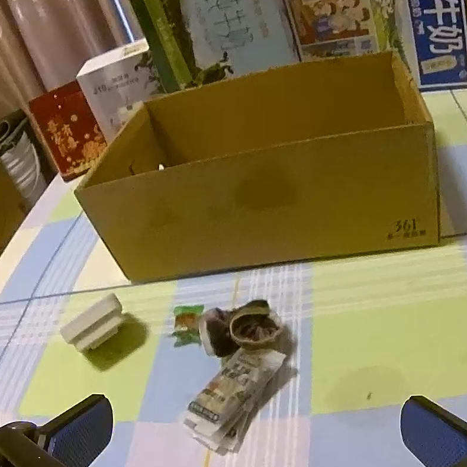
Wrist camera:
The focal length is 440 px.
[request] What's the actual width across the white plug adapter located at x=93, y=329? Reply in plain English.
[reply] The white plug adapter located at x=93, y=329 is roughly 3.3cm across.
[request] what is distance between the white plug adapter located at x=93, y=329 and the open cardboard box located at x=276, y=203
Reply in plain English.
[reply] The Euclidean distance from the white plug adapter located at x=93, y=329 to the open cardboard box located at x=276, y=203 measures 20.3cm.
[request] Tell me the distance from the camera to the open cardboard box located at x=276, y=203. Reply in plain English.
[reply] The camera sees the open cardboard box located at x=276, y=203 at a depth of 38.8cm.
